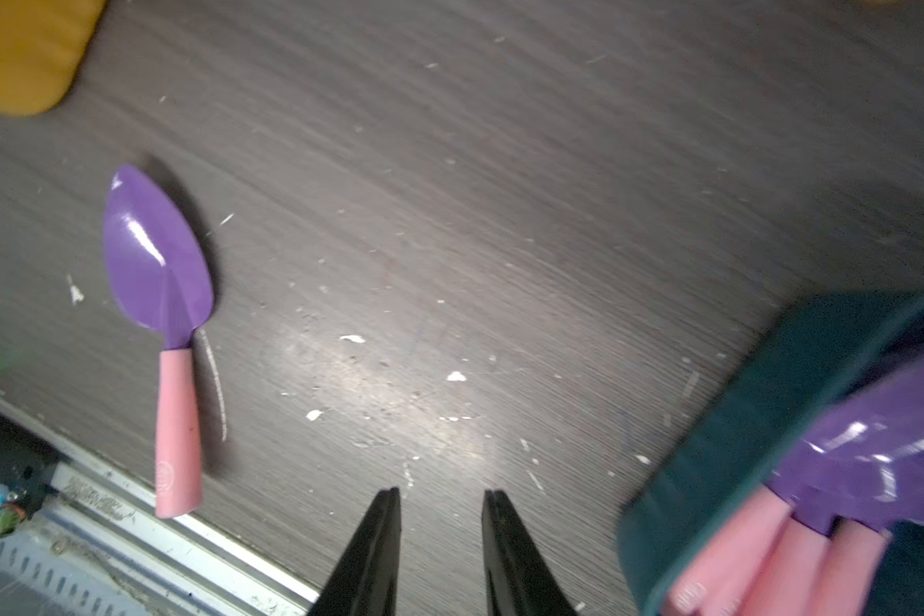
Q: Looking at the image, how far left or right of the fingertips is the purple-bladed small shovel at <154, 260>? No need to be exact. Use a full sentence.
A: The lateral move that lines the hand up with the purple-bladed small shovel at <154, 260> is 19 centimeters to the left.
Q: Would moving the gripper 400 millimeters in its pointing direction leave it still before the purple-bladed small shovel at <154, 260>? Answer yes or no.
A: No.
